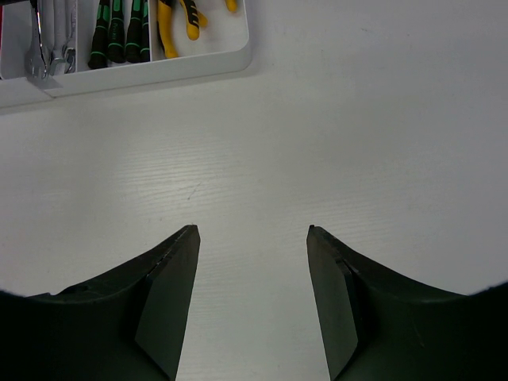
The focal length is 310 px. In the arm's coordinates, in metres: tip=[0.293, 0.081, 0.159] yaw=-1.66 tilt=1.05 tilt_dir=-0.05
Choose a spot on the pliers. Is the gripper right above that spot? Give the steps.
Pliers: pixel (194, 19)
Spot straight below the gripper: (265, 242)
Gap right in the image ≈ -0.068 m
Gap up in the image ≈ 0.220 m
Image right, in the arm's axes = (cos(yaw), sin(yaw)) = (cos(-1.66), sin(-1.66)) = (-0.089, -0.996)
Image up, in the arm's axes = (-sin(yaw), cos(yaw)) = (0.996, -0.089)
Move = gap right × image right + gap up × image up = -0.068 × (-0.089, -0.996) + 0.220 × (0.996, -0.089) = (0.225, 0.048) m
Target = tip + move = (0.293, 0.081) + (0.225, 0.048) = (0.518, 0.129) m
Distance to move = √(0.225² + 0.048²) = 0.230 m
Lined up (within 0.02 m)? 0.230 ≥ 0.02, so no
